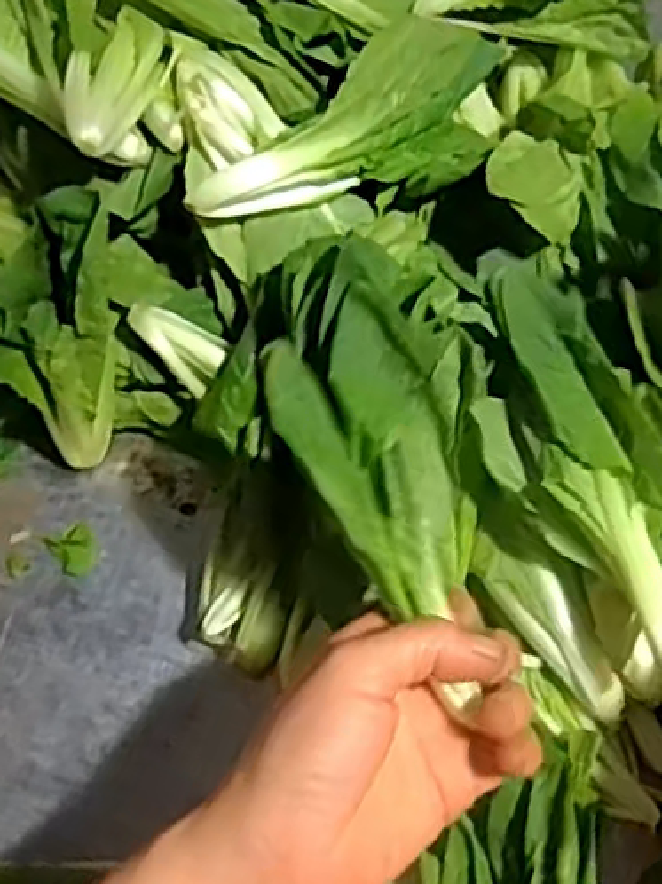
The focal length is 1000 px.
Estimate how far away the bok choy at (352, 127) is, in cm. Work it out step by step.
Opposite edges: (219, 220), (458, 26)
Actual span ≈ 14.6 cm
Span in the image = √((458 − 219)² + (220 − 26)²) = 308 px
Distance from the camera = focal length × actual span ÷ span in the image = 1000 × 14.6 ÷ 308 = 47.4 cm
